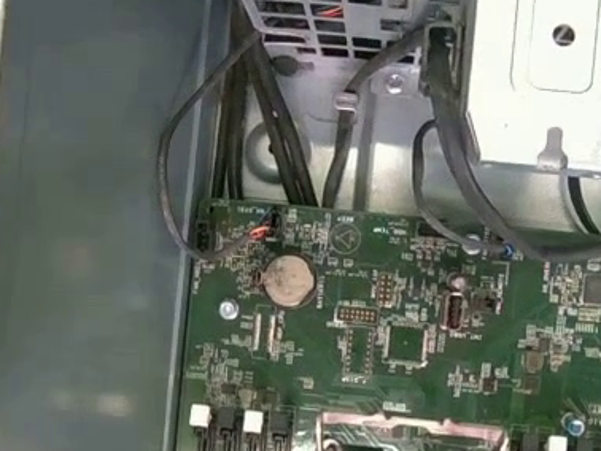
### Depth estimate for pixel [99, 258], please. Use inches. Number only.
7.2

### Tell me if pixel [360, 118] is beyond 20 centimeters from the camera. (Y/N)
Y

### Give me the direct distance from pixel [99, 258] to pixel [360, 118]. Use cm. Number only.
13.1

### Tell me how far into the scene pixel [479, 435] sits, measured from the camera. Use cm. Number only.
24.0

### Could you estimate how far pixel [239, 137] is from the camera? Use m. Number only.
0.277

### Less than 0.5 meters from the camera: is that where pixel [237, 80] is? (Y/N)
Y

